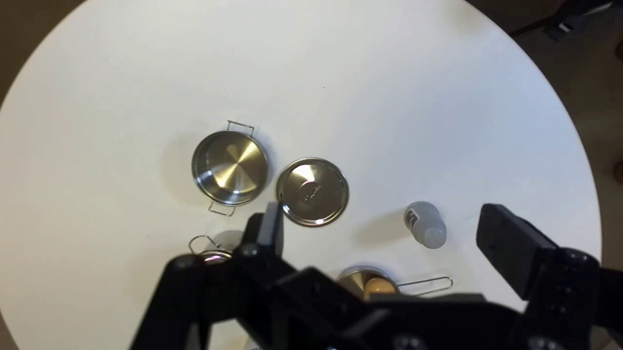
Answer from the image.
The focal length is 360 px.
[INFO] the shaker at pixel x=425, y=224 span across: 0.042m
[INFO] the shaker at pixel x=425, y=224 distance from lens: 0.422m
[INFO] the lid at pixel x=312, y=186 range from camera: 0.484m
